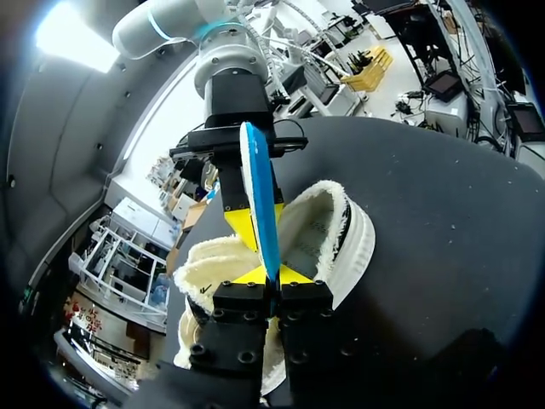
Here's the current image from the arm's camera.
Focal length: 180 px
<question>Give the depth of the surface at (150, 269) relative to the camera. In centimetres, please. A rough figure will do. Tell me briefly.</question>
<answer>269 centimetres.</answer>
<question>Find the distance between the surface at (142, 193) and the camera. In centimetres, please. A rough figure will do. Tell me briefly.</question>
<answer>I'd say 391 centimetres.</answer>
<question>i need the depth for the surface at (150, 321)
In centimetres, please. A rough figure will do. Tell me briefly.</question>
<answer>About 206 centimetres from the camera.</answer>
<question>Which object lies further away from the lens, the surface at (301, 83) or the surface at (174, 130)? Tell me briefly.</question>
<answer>The surface at (174, 130) is the farther one.</answer>
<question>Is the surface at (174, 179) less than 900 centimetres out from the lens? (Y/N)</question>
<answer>Y</answer>
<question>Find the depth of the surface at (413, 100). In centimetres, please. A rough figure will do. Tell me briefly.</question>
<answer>Roughly 100 centimetres from the viewpoint.</answer>
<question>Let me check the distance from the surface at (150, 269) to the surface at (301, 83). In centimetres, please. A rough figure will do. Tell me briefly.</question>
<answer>~376 centimetres</answer>
